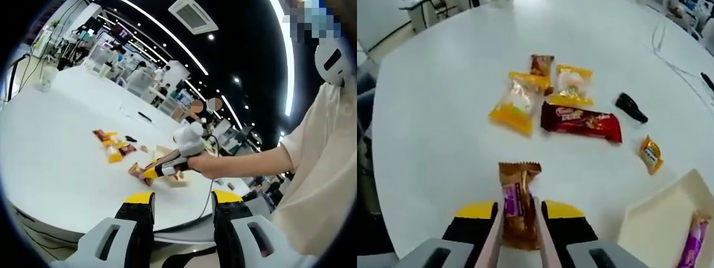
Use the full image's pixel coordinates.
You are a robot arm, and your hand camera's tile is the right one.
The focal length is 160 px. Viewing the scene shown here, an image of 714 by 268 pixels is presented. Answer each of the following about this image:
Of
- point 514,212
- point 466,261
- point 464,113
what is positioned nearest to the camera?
point 466,261

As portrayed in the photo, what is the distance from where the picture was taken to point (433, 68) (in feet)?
0.792

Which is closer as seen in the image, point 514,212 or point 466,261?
point 466,261

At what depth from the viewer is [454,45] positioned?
275mm

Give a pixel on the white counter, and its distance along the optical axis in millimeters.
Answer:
(439, 127), 184 millimeters

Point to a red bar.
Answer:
(580, 121)

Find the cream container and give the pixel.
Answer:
[665,224]

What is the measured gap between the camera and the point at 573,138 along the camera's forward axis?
17.7 cm

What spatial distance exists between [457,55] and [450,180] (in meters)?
0.227

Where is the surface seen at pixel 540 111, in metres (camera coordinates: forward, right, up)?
(0.185, 0.006, 0.026)

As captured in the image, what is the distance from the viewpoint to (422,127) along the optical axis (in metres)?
0.184

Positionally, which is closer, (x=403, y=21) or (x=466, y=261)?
(x=466, y=261)

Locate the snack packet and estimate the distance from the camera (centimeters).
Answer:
(518, 201), 12.2 centimeters

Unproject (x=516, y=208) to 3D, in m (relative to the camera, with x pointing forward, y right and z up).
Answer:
(0.118, -0.014, -0.058)

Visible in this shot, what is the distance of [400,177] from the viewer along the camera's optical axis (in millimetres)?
150

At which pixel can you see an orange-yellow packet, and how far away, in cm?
[516,104], 17.6 cm

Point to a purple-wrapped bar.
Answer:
(690, 244)

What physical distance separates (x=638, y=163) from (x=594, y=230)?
88 mm

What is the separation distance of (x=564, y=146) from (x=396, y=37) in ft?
13.812

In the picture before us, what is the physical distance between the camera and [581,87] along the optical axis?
19.4 centimetres

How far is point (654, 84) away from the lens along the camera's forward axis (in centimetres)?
22.0

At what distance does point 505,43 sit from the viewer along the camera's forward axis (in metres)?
0.266

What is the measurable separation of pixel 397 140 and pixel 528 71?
0.217m
